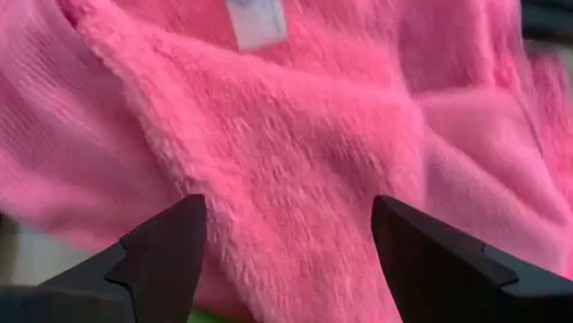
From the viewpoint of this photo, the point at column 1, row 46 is 10.9 cm away.
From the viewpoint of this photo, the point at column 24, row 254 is 15.7 cm away.
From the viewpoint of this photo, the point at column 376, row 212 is 10.6 cm away.
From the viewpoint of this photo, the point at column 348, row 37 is 14.7 cm away.
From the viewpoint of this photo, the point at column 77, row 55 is 10.8 cm away.
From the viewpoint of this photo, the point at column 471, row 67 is 15.6 cm away.
